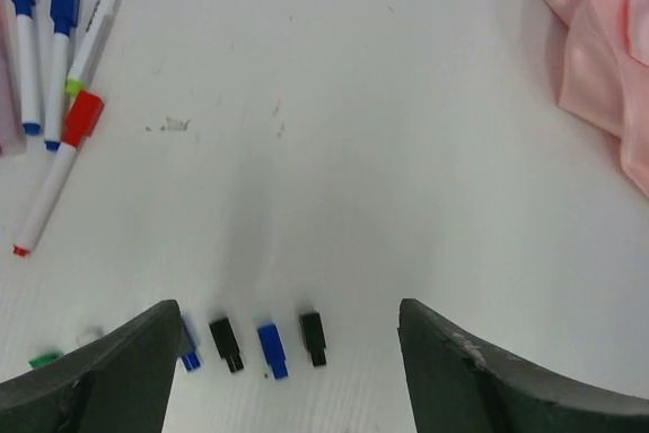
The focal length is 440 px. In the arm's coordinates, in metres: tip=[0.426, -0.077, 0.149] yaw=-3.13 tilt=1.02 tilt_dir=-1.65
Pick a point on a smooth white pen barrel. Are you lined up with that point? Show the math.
Smooth white pen barrel: pixel (47, 196)
Where the gripper would land, going straight down: (260, 311)
Offset right in the image ≈ -0.127 m
Offset up in the image ≈ 0.067 m
Image right, in the arm's axes = (cos(yaw), sin(yaw)) = (cos(-3.13), sin(-3.13)) = (-1.000, -0.012)
Image up, in the arm's axes = (-sin(yaw), cos(yaw)) = (0.012, -1.000)
Move = offset right × image right + offset up × image up = -0.127 × (-1.000, -0.012) + 0.067 × (0.012, -1.000) = (0.128, -0.065) m
Goal = tip + move = (0.426, -0.077) + (0.128, -0.065) = (0.554, -0.142) m
Distance to move = √(0.128² + (-0.065)²) = 0.144 m
Lined up (within 0.02 m)? 0.144 ≥ 0.02, so no
